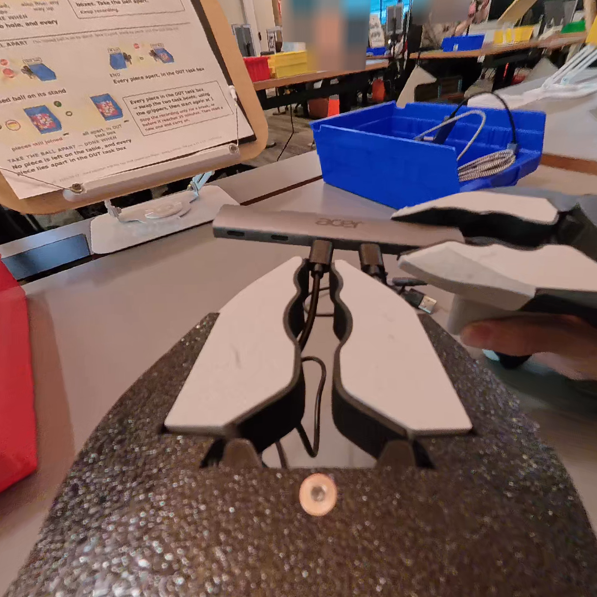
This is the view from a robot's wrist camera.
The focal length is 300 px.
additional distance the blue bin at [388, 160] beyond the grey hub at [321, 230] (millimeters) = 255
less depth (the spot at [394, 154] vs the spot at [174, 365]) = spot at [174, 365]
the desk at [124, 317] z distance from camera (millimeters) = 336
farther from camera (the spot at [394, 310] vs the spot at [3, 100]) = spot at [3, 100]
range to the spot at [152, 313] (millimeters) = 334
